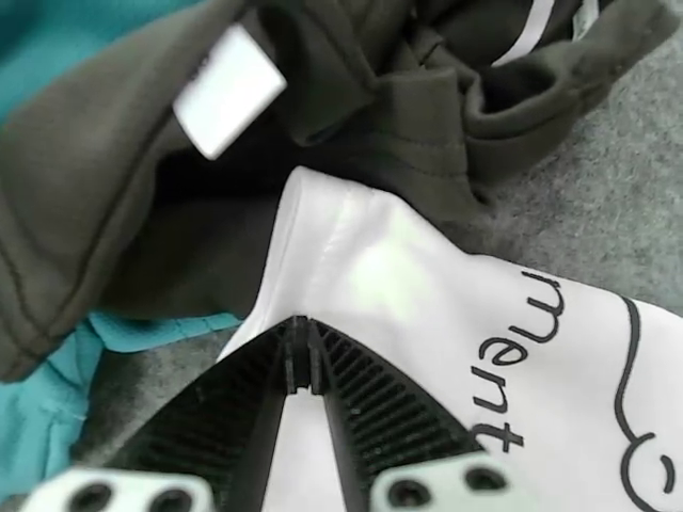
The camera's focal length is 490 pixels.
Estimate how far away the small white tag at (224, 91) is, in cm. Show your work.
True size ≈ 1.6 cm
Endpoints: (185, 131), (263, 52)
Size in the image = sqrt((263 - 185)^2 + (131 - 52)^2) = 111 px
Depth = focal length * true size / size in the image = 490 * 1.6 / 111 = 7.1 cm
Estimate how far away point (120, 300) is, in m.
0.112
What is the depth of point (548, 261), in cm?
14.7
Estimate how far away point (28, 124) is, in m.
0.074
